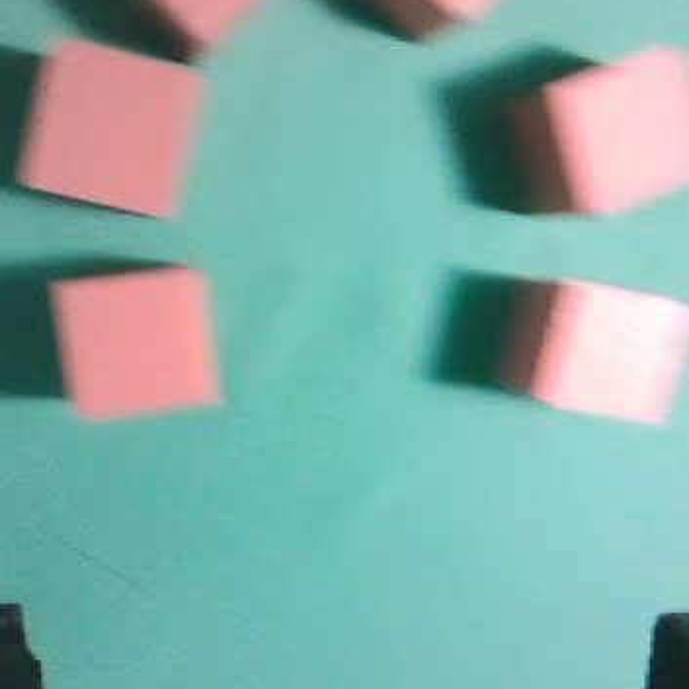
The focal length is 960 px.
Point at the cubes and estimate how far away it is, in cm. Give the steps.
Location: (133, 340)
Edges: (60, 351), (211, 332)
Apparent size = sqrt((211 - 60)^2 + (351 - 332)^2) = 152 px
Real size: about 3.4 cm
Depth = focal length * real size / apparent size = 960 * 3.4 / 152 = 21.5 cm
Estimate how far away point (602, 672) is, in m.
0.303
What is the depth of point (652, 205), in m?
0.280
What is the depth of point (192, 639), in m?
0.265
